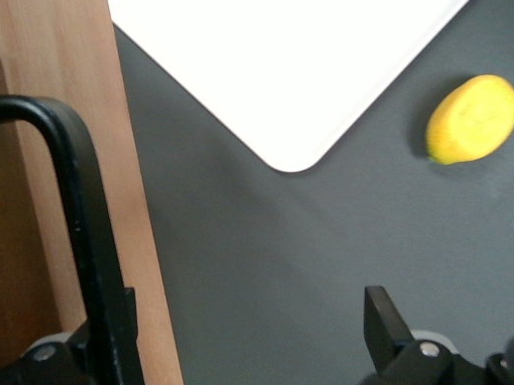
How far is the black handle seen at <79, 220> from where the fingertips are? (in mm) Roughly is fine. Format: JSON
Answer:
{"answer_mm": 75}
